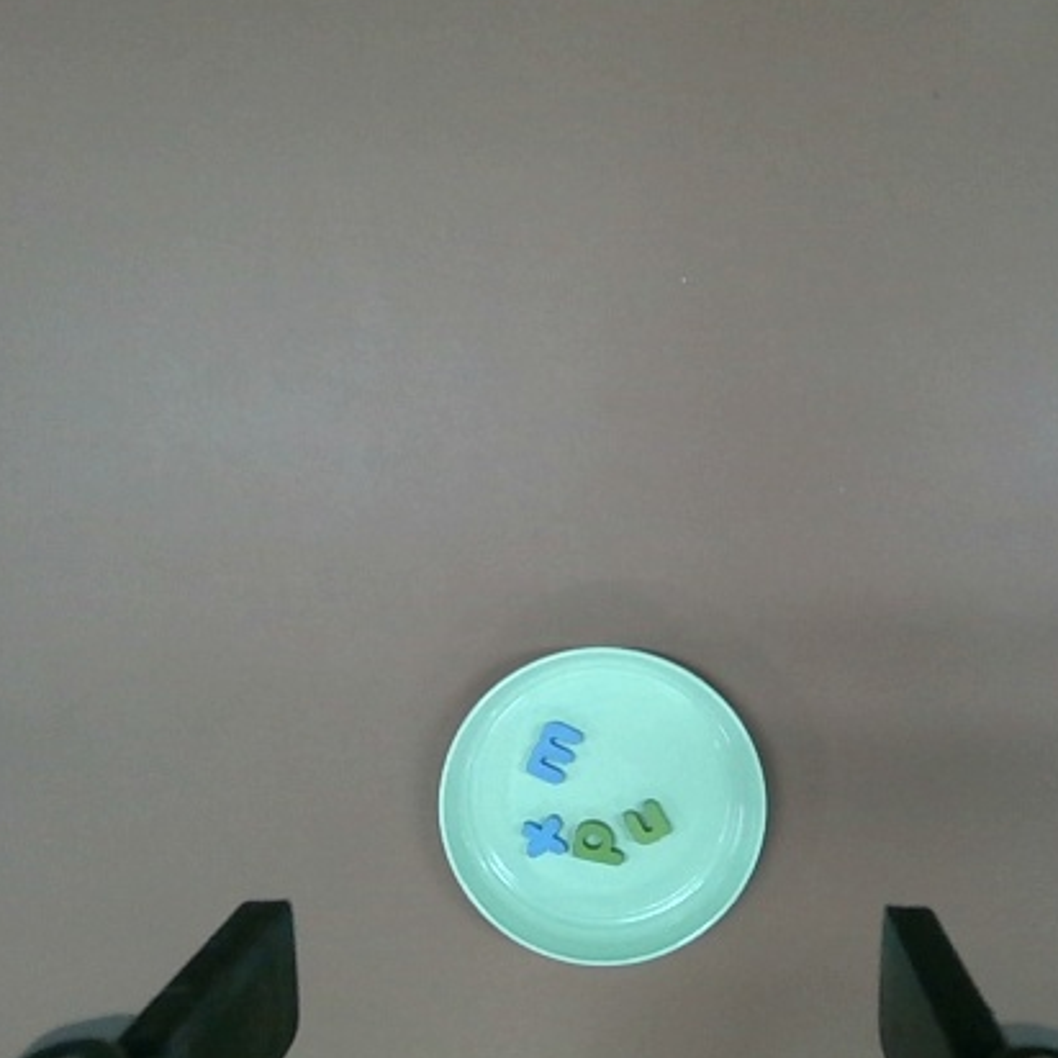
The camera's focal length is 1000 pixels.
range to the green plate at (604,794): 627 mm
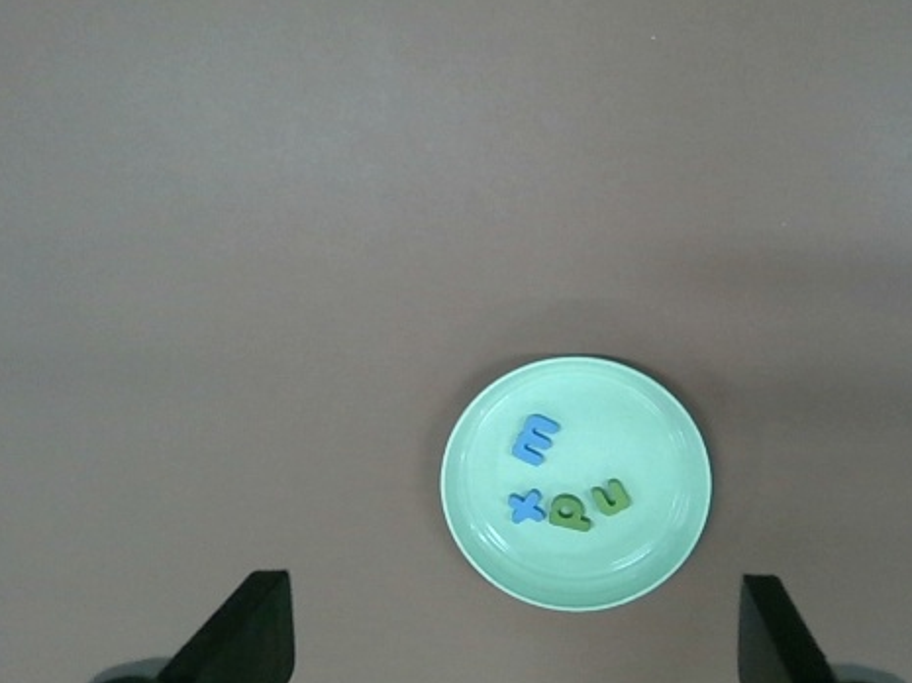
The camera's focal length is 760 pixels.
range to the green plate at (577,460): 581 mm
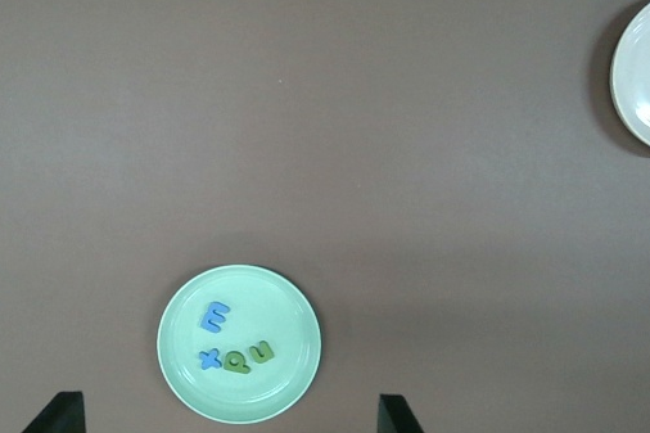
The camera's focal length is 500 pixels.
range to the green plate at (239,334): 627 mm
